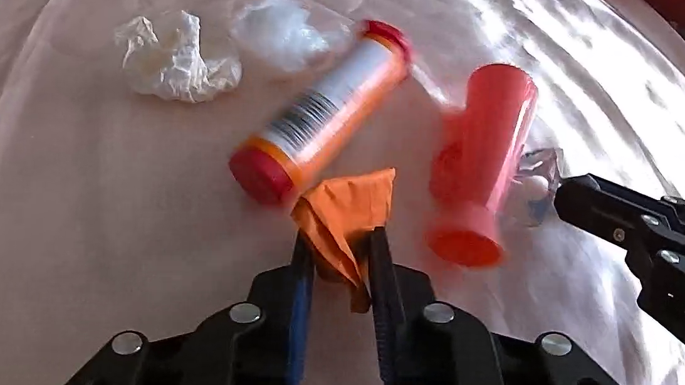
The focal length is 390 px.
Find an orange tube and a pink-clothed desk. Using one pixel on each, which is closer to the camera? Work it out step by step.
Orange tube: pixel (324, 110), depth ≈ 14.3 cm
Pink-clothed desk: pixel (29, 229), depth ≈ 11.8 cm
Comparison: 11.8 < 14.3
Closer to the camera: pink-clothed desk
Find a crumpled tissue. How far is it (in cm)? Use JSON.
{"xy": [173, 59], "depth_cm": 14.5}
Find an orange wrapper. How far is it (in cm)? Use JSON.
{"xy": [349, 210], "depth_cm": 11.0}
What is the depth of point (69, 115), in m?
0.156
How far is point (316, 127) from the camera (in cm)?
13.9
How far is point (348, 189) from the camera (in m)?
0.112
